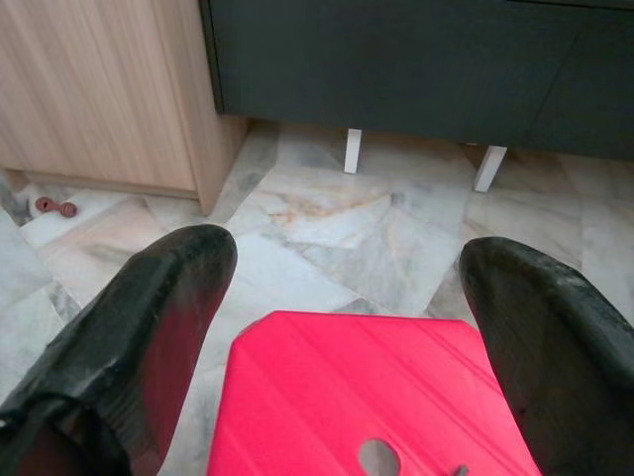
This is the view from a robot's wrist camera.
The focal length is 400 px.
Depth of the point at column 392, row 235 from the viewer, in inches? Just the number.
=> 41.6
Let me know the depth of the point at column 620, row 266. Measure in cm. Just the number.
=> 99.5
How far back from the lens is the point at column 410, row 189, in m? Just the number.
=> 1.181
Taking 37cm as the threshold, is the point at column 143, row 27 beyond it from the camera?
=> yes
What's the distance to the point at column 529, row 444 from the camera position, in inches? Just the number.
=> 2.9
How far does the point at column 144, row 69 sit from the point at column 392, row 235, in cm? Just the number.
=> 69.3
